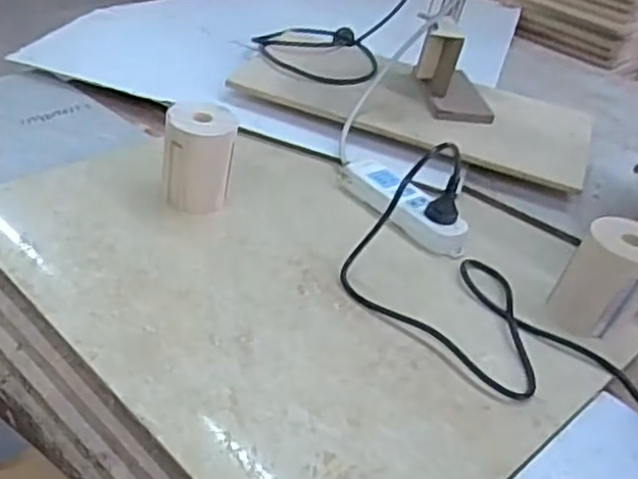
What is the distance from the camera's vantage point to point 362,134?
36.39 inches

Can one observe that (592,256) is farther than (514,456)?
Yes

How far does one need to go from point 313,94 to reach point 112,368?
22.12 inches

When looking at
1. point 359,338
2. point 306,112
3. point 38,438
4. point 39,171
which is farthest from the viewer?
point 306,112

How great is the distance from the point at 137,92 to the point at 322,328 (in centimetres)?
50.9

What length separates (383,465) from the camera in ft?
1.77

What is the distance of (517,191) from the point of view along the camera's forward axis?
937 mm

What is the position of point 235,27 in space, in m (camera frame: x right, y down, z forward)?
(-0.151, -0.349, 1.177)

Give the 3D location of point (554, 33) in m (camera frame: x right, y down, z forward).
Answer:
(0.467, -0.409, 1.559)

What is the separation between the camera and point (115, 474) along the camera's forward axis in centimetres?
49.8

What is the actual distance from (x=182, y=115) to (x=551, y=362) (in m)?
0.46

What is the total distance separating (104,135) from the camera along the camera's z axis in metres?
0.87

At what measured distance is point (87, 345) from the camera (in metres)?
0.57

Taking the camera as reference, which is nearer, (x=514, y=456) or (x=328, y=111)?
(x=514, y=456)

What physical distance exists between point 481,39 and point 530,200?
568mm

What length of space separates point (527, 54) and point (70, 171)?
87.3cm

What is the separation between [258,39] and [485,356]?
2.209ft

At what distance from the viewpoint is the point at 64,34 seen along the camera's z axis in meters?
1.09

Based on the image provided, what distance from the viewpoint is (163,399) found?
540mm

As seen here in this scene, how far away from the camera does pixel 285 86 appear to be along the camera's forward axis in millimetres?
995

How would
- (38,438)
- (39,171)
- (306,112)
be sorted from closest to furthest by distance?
(38,438) < (39,171) < (306,112)

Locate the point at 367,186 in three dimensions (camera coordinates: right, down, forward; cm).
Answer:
(5.2, -5.9, 84.3)

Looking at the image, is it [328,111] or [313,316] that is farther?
[328,111]
